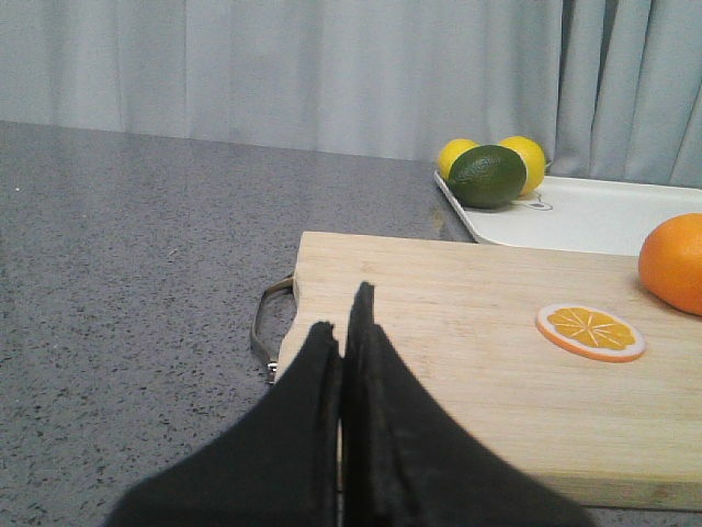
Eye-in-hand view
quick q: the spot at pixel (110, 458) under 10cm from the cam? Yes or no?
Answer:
no
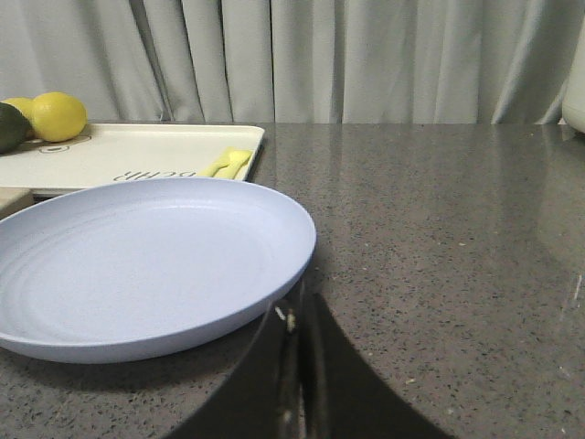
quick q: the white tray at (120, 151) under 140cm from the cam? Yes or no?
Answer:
yes
